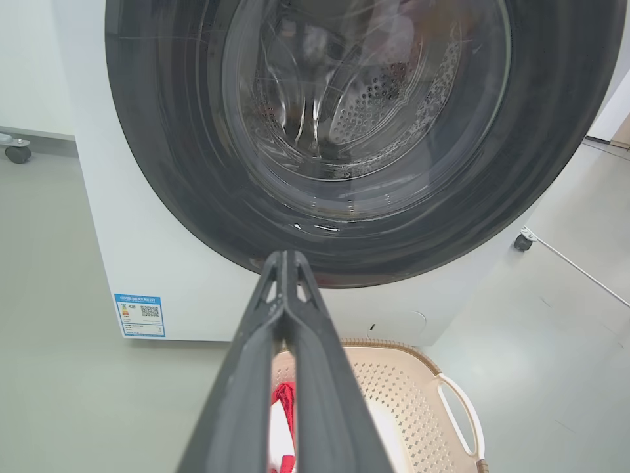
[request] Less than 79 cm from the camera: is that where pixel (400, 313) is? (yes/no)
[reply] Yes.
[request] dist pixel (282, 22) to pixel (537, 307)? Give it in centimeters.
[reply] Approx. 114.6 cm.
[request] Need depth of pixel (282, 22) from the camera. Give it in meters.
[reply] Approx. 0.315 m.
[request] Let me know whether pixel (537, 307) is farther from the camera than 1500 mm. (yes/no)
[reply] No.
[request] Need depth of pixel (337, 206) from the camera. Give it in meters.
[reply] Approx. 0.435 m.
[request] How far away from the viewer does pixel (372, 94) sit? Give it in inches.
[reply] Approx. 15.3 in.
